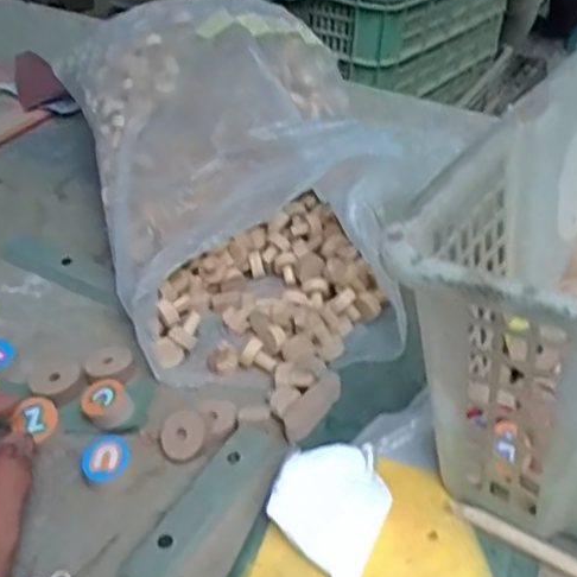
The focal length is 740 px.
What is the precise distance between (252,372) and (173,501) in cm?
10.3

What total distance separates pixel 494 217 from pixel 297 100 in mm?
230

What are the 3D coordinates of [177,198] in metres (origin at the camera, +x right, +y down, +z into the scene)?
(-0.074, -0.060, 0.495)

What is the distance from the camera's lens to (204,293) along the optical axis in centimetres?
51.6

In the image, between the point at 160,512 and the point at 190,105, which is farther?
the point at 190,105

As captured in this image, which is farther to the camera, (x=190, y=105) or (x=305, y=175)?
(x=190, y=105)

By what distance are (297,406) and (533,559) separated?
0.507 ft

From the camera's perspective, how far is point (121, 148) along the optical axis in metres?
0.544

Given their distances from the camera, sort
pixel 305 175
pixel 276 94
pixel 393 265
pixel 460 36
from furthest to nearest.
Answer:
pixel 460 36, pixel 276 94, pixel 305 175, pixel 393 265

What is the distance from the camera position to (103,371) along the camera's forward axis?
48.5cm

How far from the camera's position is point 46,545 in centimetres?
40.5

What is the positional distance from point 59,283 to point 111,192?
90mm

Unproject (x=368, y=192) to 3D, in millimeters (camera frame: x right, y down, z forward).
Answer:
(54, -64, 498)

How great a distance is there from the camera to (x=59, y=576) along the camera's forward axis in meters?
0.378

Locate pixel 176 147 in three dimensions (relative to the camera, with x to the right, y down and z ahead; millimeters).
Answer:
(-79, -99, 523)

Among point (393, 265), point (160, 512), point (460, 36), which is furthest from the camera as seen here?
point (460, 36)

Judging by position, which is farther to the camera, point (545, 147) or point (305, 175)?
point (305, 175)

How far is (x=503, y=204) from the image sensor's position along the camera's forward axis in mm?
394

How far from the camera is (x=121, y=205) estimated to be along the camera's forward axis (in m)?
0.532

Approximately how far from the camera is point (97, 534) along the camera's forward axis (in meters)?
0.404

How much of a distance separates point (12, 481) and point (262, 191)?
0.752 ft

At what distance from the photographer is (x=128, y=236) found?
515 mm

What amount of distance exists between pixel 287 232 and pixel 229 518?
0.230m
